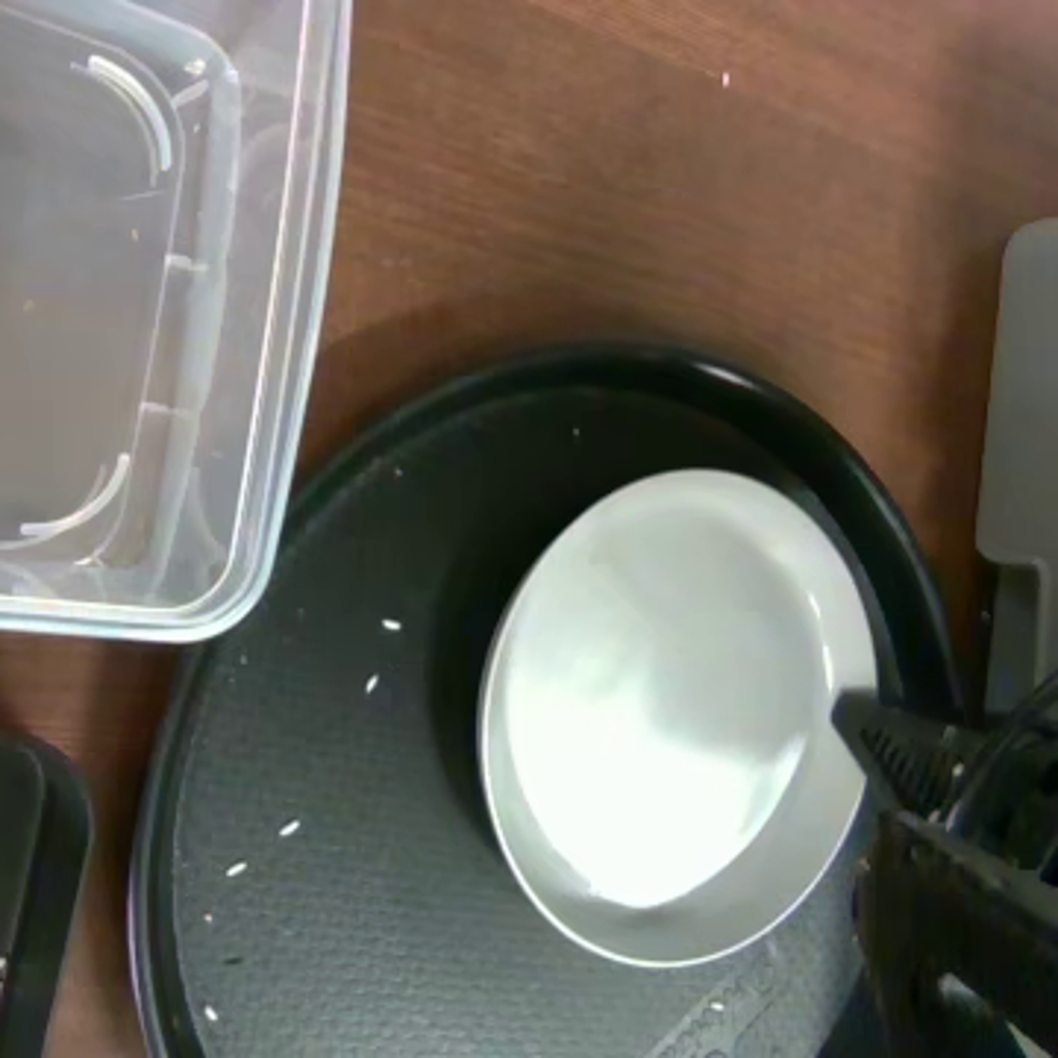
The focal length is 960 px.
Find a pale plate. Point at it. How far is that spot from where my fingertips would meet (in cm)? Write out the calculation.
Where the fingertips would meet: pixel (392, 868), depth ≈ 9.5 cm
Pale plate: pixel (683, 648), depth ≈ 37.9 cm
Ahead = object depth - fingertip depth = 37.9 - 9.5 = 28.4 cm
Right of the fingertips ≈ 11.3 cm
Down from the fingertips ≈ 1.3 cm
Straight-line distance = √(ahead² + right² + down²) = √(28.4² + 11.3² + 1.3²) = 30.6 cm
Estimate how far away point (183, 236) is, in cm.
30.1
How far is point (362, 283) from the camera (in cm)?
33.2
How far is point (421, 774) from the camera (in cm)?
33.5
